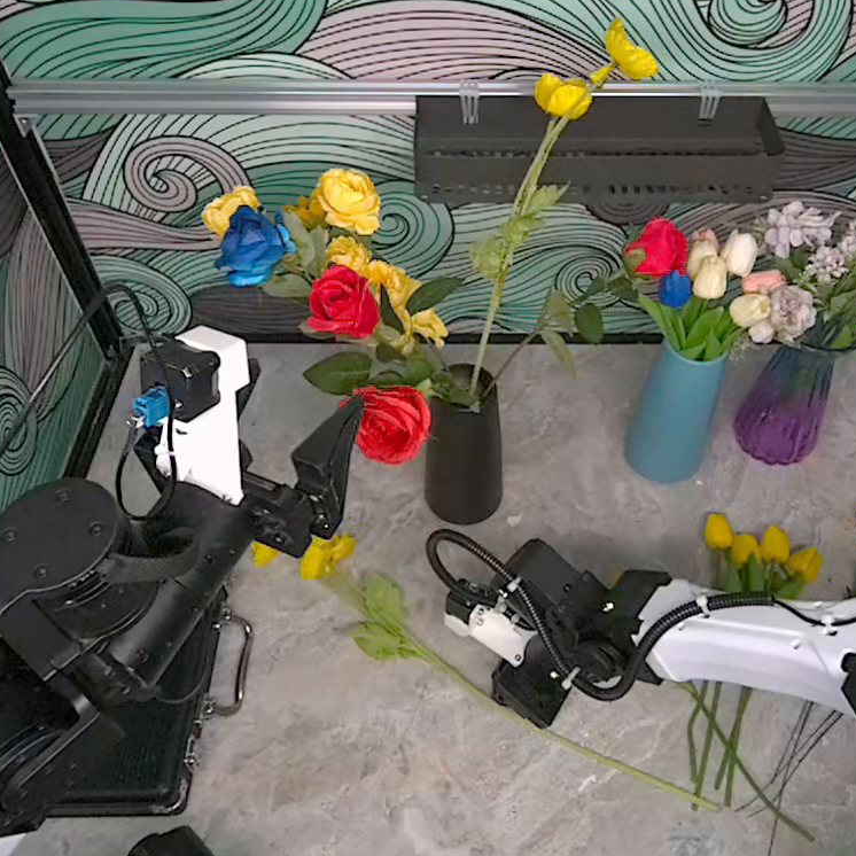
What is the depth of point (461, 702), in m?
0.888
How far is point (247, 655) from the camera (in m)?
0.919
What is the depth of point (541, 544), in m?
0.718
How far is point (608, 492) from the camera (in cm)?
106.5
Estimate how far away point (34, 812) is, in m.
0.407
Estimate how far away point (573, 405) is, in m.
1.161
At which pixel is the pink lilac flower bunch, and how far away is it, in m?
(847, 275), 0.906 m
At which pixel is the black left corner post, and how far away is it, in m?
(54, 222), 1.087 m
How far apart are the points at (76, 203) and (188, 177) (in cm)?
16.0
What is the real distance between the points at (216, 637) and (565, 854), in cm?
43.2
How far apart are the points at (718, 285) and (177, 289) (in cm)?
77.5
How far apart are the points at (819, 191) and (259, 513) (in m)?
0.918
